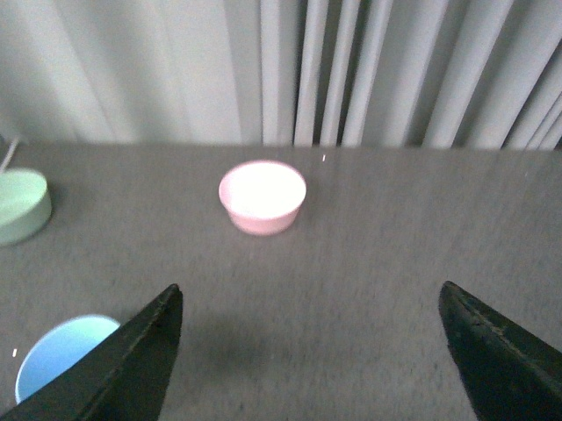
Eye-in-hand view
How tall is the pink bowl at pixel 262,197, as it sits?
I'd say 4.3 cm.

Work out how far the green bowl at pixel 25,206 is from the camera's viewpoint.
The camera is 50.3 cm from the green bowl at pixel 25,206.

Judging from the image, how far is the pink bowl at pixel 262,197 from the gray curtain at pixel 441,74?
35.9 cm

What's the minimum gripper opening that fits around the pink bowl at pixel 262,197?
11.5 cm or so.

